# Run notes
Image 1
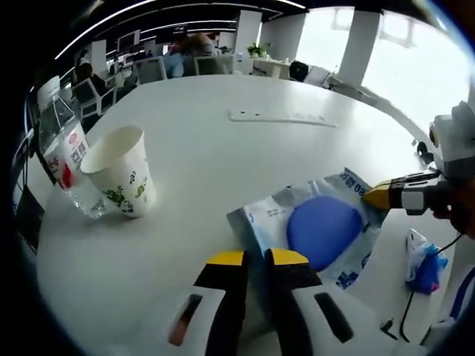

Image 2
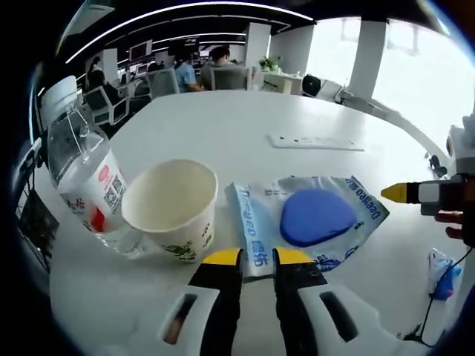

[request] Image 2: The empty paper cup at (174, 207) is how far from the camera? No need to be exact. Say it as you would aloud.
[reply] fourteen centimetres
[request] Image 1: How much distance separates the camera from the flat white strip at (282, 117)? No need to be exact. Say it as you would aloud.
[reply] thirty-five centimetres
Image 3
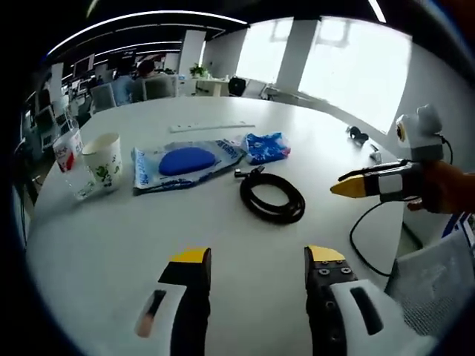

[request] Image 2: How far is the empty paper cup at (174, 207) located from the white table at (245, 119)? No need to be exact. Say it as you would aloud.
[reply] thirty-four centimetres
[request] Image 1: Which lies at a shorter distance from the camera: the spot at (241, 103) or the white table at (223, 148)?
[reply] the white table at (223, 148)
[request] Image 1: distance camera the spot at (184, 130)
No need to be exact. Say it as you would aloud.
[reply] twenty-six centimetres
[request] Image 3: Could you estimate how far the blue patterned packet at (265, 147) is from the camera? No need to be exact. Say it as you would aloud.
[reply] thirty-seven centimetres
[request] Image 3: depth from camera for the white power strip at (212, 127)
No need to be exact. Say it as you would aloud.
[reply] forty-six centimetres
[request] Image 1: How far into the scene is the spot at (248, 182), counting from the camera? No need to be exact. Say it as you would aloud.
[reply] twenty centimetres
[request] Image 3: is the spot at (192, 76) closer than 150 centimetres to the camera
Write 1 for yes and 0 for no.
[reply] 0
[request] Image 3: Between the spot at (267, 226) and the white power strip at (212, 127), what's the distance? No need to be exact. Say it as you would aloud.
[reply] thirty-seven centimetres
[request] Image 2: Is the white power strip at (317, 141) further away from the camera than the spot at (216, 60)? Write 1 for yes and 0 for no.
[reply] 0
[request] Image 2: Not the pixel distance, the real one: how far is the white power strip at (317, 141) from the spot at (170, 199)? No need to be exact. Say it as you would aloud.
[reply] thirty-five centimetres
